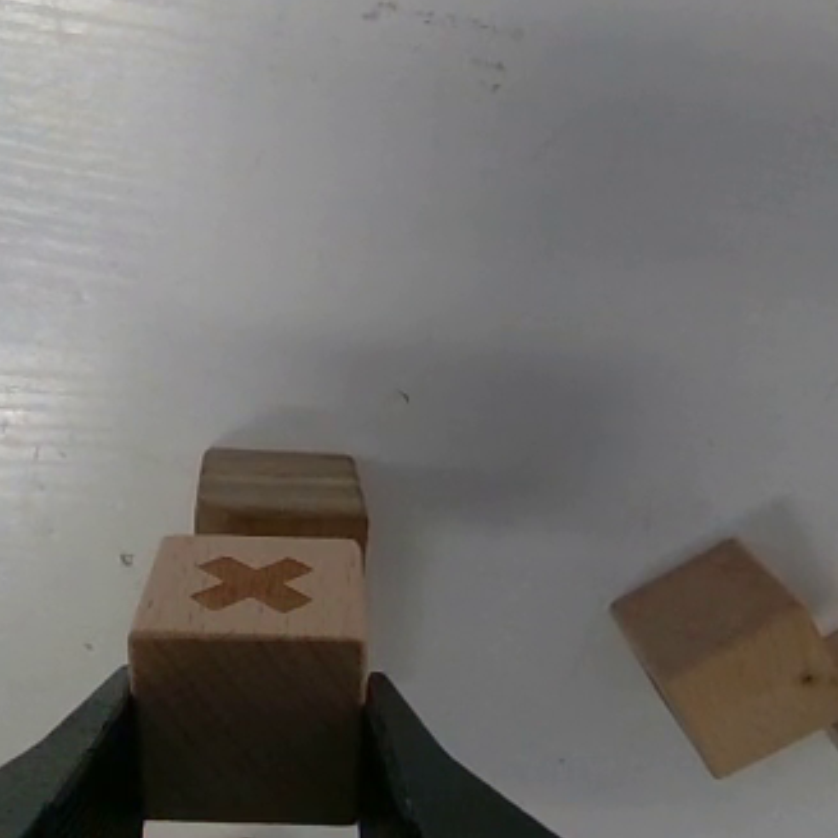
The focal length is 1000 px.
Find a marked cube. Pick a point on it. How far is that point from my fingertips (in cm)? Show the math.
Where the fingertips would meet: at (252, 682), depth ≈ 14.9 cm
Marked cube: at (249, 632), depth ≈ 12.7 cm
Ahead = object depth - fingertip depth = 12.7 - 14.9 = -2.2 cm
Right of the fingertips ≈ 0.0 cm
Down from the fingertips ≈ -0.9 cm
Straight-line distance = √(ahead² + right² + down²) = √((-2.2)² + 0.0² + (-0.9)²) = 2.4 cm
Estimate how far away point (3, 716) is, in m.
0.222
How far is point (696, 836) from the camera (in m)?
0.243
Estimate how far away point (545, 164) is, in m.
0.174
